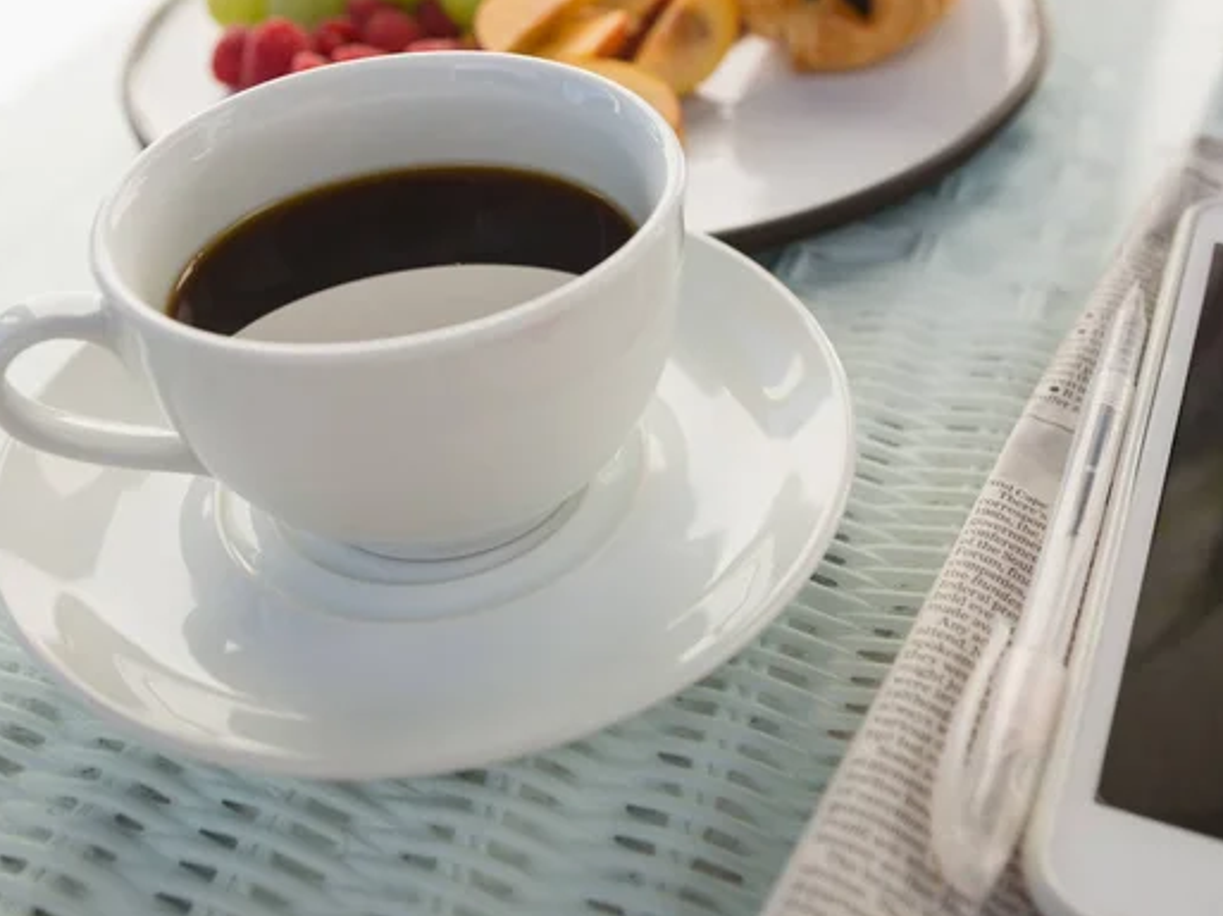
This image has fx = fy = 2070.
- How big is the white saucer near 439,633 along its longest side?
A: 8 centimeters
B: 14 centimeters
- B
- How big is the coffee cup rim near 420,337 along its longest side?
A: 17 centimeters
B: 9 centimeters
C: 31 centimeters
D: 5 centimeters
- B
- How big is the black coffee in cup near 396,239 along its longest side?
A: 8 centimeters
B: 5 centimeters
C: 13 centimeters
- A
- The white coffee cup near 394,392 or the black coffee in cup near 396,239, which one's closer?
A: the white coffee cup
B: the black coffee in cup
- A
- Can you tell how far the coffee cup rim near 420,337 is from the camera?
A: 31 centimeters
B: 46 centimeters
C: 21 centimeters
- A
